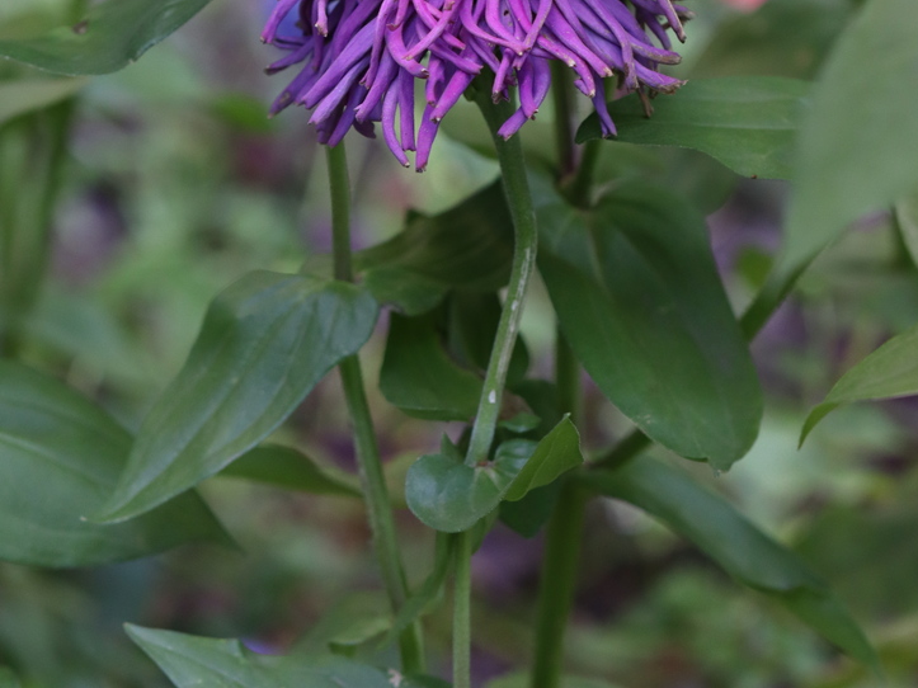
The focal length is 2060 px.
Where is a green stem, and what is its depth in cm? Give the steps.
Pixel: (367, 433)
Endpoints: (326, 155), (409, 670)
Size in pixels = sqrt((409 - 326)^2 + (670 - 155)^2) = 522 px
Real size ≈ 10.6 cm
Depth = focal length * real size / size in pixels = 2060 * 10.6 / 522 = 41.8 cm
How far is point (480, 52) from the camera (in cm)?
36.3
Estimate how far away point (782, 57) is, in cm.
55.0
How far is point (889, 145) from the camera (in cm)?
28.6
